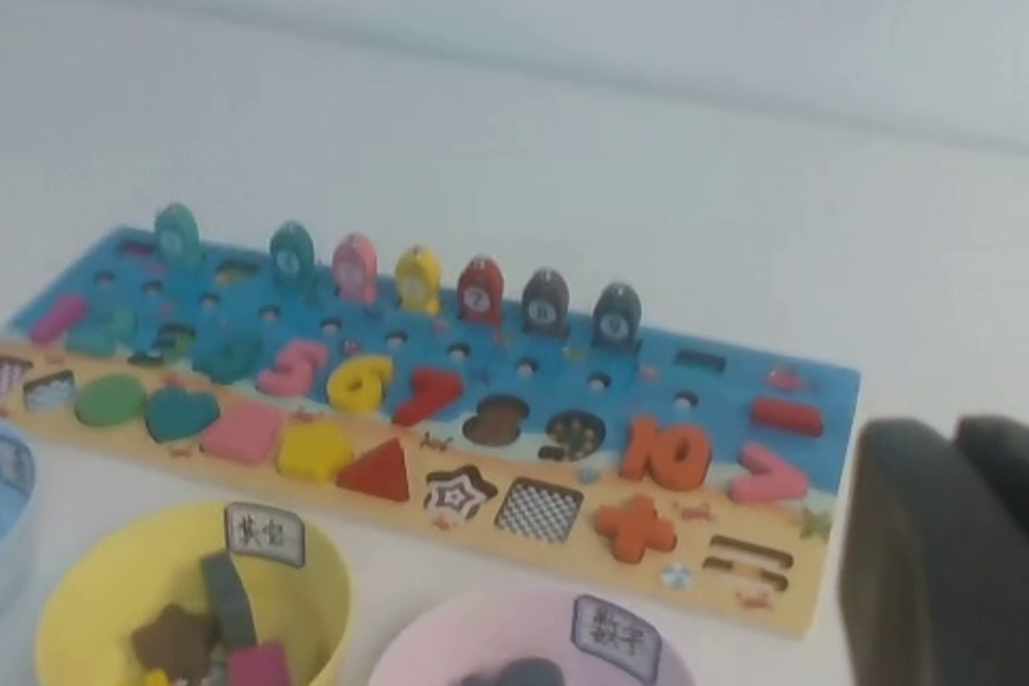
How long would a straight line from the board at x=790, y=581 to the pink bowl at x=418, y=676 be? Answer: around 16.5 centimeters
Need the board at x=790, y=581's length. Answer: around 44.2 centimeters
